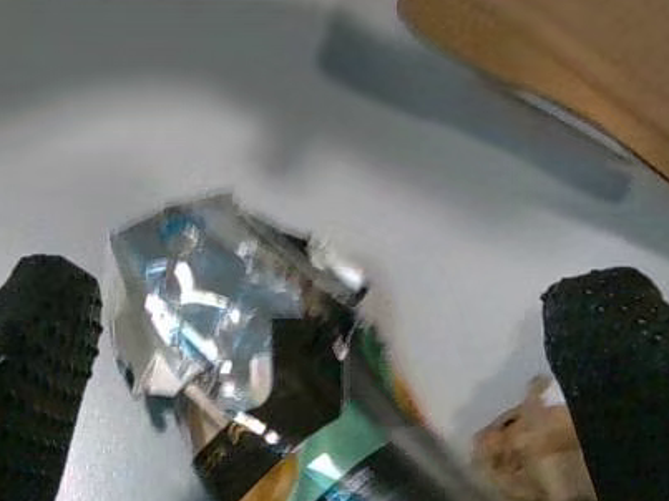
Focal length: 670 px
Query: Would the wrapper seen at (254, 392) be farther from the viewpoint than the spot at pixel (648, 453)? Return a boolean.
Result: True
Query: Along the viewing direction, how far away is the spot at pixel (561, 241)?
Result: 18.8 cm.
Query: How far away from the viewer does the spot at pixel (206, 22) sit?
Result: 21.0 cm.
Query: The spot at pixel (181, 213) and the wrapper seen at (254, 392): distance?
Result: 4.1 cm.
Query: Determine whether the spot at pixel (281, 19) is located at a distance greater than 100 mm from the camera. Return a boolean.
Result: True
